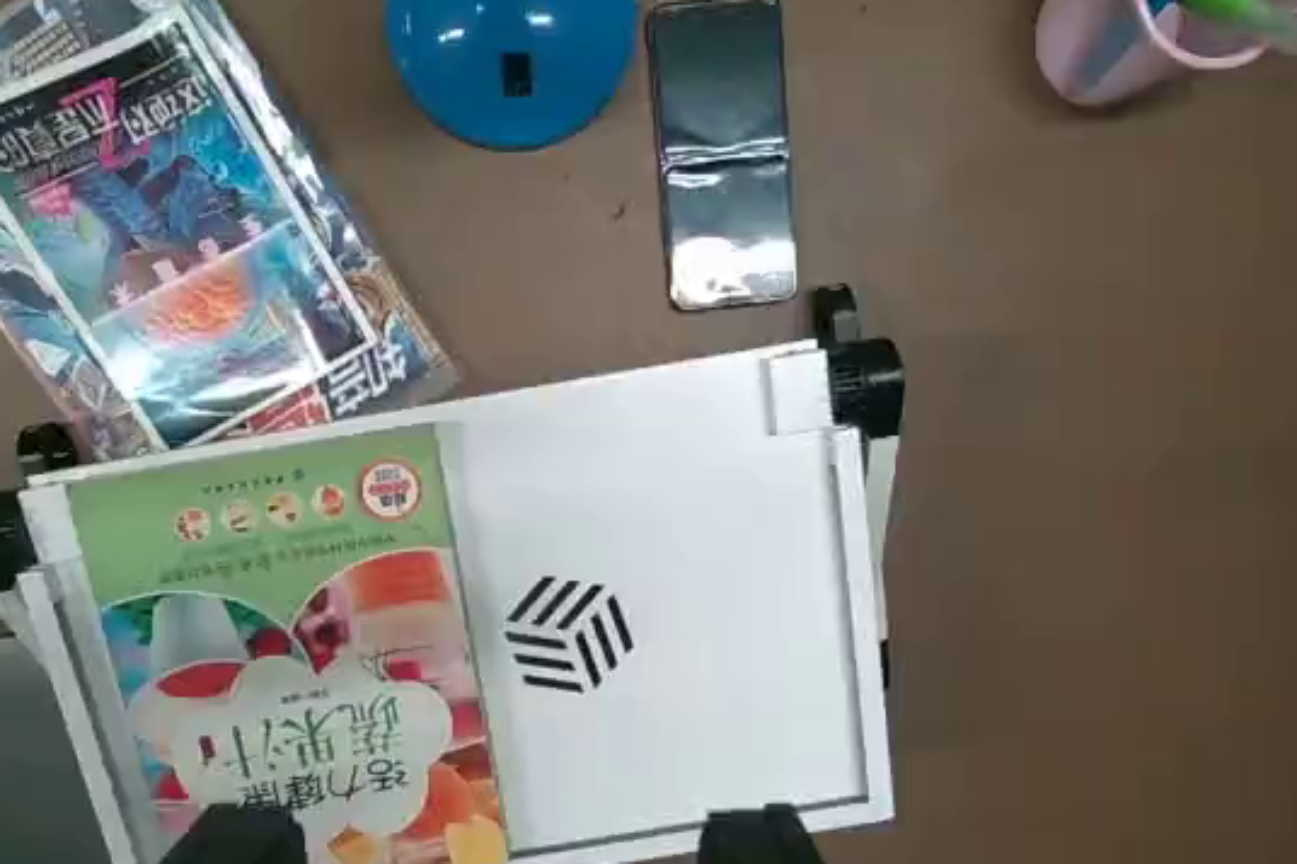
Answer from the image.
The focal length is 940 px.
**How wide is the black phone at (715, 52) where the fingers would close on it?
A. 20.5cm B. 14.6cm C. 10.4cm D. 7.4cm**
D

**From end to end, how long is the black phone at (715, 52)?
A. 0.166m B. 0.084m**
A

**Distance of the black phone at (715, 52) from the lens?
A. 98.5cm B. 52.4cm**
B

